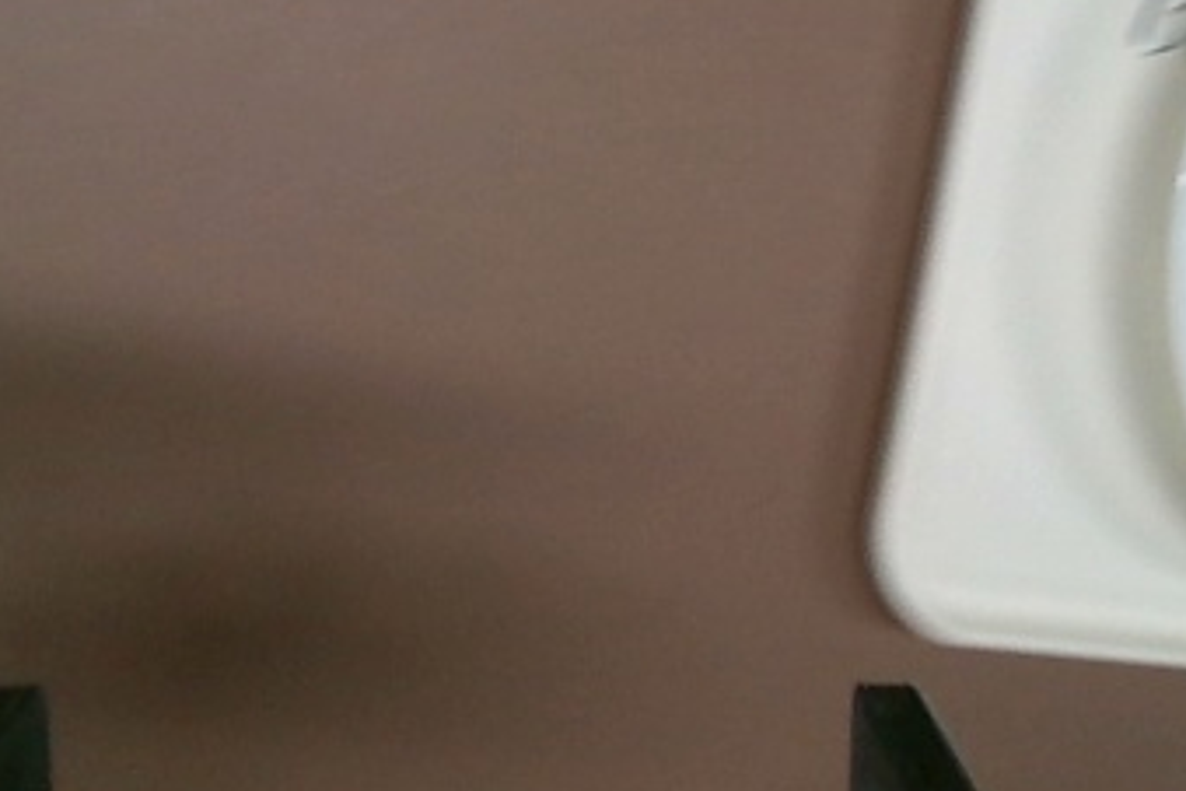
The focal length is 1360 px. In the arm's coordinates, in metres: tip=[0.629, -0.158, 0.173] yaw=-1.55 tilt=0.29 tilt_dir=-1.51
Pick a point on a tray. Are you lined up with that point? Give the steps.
Tray: at (1054, 516)
Where the gripper would land: (292, 404)
Gap right in the image ≈ 0.221 m
Gap up in the image ≈ -0.052 m
Image right, in the arm's axes = (cos(yaw), sin(yaw)) = (cos(-1.55), sin(-1.55)) = (0.021, -1.000)
Image up, in the arm's axes = (-sin(yaw), cos(yaw)) = (1.000, 0.021)
Move = gap right × image right + gap up × image up = 0.221 × (0.021, -1.000) + (-0.052) × (1.000, 0.021) = (-0.047, -0.222) m
Target = tip + move = (0.629, -0.158) + (-0.047, -0.222) = (0.582, -0.380) m
Length of the move = √((-0.047)² + (-0.222)²) = 0.227 m
Lined up (within 0.02 m)? 0.227 ≥ 0.02, so no
